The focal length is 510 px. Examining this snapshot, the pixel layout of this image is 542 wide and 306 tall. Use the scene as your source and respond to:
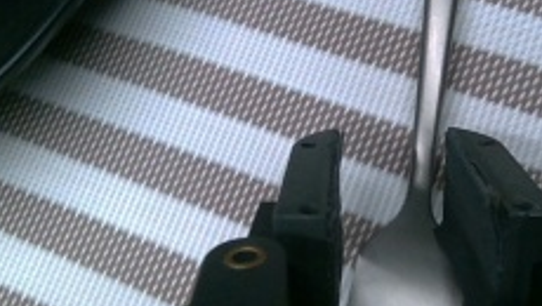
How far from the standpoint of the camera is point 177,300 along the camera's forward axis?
0.122 meters

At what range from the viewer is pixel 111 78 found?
0.138 m

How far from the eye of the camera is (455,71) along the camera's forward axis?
11.2cm

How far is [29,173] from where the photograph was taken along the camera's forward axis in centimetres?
14.0

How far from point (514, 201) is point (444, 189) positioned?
0.108 ft

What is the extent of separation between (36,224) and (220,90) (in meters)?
0.056

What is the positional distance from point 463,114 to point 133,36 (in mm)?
86

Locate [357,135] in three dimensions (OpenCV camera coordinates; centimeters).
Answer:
(2.0, -0.4, 11.7)

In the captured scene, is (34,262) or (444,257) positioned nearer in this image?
(444,257)

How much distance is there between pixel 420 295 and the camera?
3.38 inches

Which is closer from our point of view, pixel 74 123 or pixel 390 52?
pixel 390 52

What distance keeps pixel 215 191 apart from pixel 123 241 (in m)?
0.025

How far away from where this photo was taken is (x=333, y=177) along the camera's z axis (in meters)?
0.081

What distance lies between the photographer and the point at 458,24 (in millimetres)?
114

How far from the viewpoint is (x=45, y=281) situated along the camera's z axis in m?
0.133

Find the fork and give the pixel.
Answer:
[420,208]

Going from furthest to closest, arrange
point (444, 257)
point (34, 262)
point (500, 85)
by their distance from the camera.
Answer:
point (34, 262)
point (500, 85)
point (444, 257)

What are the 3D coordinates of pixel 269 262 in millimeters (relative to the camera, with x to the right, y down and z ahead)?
(0, 14, 66)
